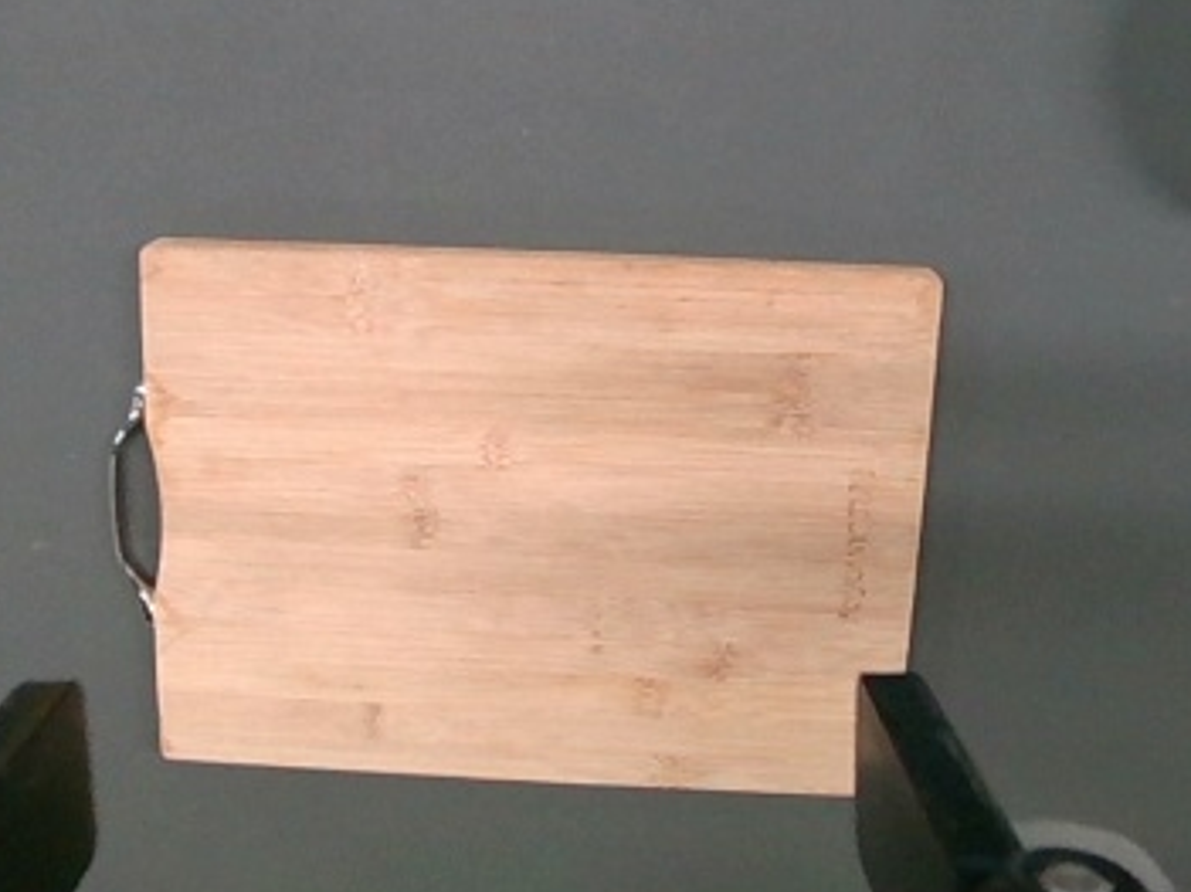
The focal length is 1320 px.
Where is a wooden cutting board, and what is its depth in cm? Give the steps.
Pixel: (524, 513)
Endpoints: (160, 500), (916, 533)
Apparent size = sqrt((916 - 160)^2 + (533 - 500)^2) = 757 px
Actual size ≈ 32.6 cm
Distance = focal length * actual size / apparent size = 1320 * 32.6 / 757 = 56.8 cm
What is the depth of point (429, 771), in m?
0.592
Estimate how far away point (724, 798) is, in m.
0.598
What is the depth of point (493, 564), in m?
0.570
